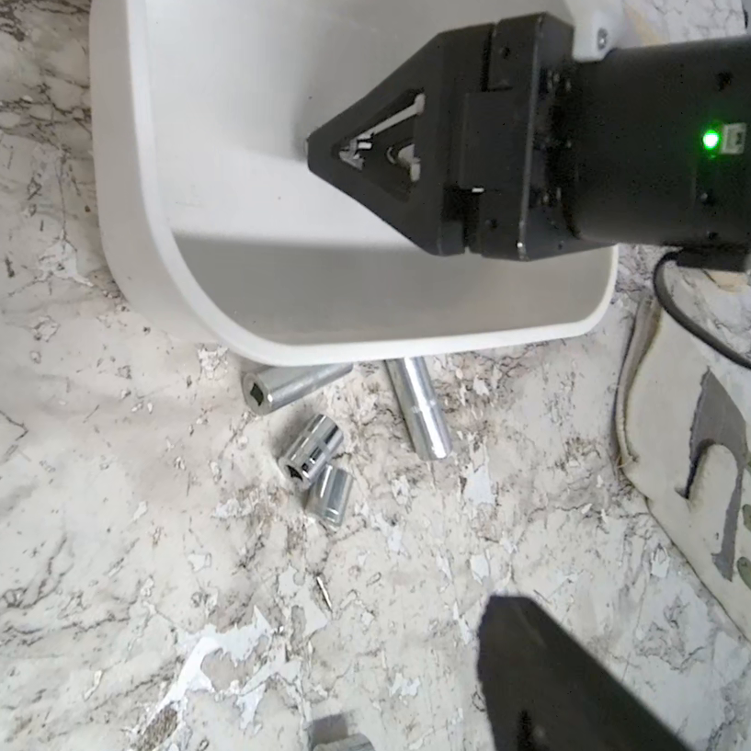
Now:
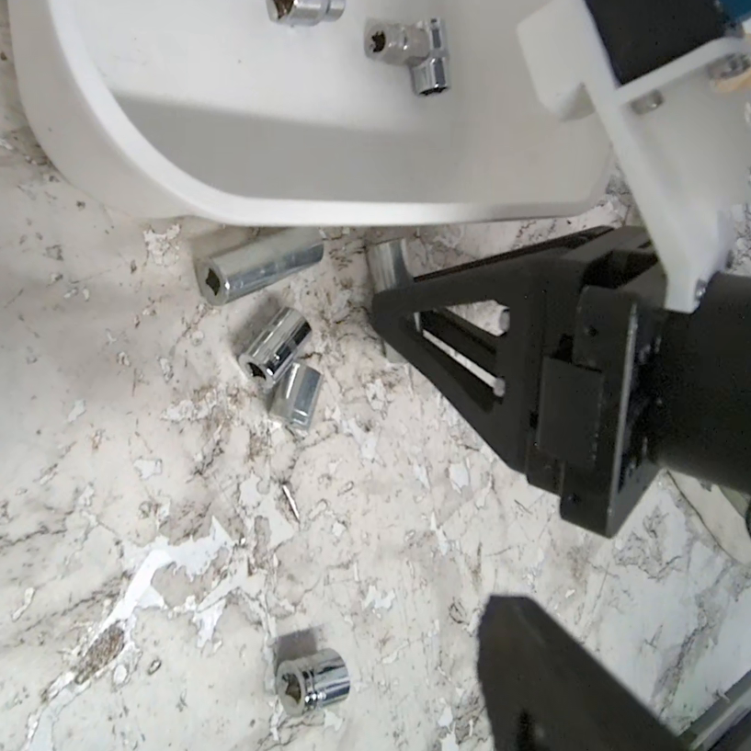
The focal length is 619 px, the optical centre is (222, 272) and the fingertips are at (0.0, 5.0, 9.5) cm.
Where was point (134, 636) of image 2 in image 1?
[186, 717]
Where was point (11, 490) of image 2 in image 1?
[85, 582]
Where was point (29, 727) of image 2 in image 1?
out of view
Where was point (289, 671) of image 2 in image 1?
out of view
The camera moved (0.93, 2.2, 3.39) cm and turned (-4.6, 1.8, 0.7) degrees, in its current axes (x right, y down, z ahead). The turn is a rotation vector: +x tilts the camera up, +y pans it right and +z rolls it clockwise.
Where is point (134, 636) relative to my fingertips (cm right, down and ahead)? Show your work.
Same point in image 1: (186, 717)
Lens distortion: small
Corrected for the turn = (186, 717) rotated by (4.6, -1.8, -0.7) degrees = (174, 647)
Disparity in x = 174 − 134 = 40 px
Pixels from centre = 174 − 222 = -48 px
Depth = (focal length × move right − pixels from centre × move ahead) / disparity = (619 × 0.93 − (-48) × 3.39) / 40 = (575.67 − (-162.72)) / 40 = 738.39 / 40 = 18.5 cm
Right of the camera ≈ -2.6 cm
Down from the camera ≈ 10.2 cm
From the fingertips = (right, down, depth) − fingertips = (-2.6, 10.2, 18.5) − (0.0, 5.0, 9.5) = (-2.6, 5.2, 9.0) cm
Between the fingers? no
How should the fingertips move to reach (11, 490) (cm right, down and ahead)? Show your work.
Same point in image 1: (85, 582)
Lens distortion: small
Corrected for the turn = (85, 582) rotated by (4.6, -1.8, -0.7) degrees = (73, 526)
Disparity in x = 73 − 11 = 62 px
Pixels from centre = 73 − 222 = -149 px
Depth = (focal length × move right − pixels from centre × move ahead) / disparity = (619 × 0.93 − (-149) × 3.39) / 62 = (575.67 − (-505.11)) / 62 = 1080.78 / 62 = 17.4 cm
Right of the camera ≈ -5.9 cm
Down from the camera ≈ 5.7 cm
From the fingertips = (right, down, depth) − fingertips = (-5.9, 5.7, 17.4) − (0.0, 5.0, 9.5) = (-5.9, 0.7, 7.9) cm
Between the fingers? no
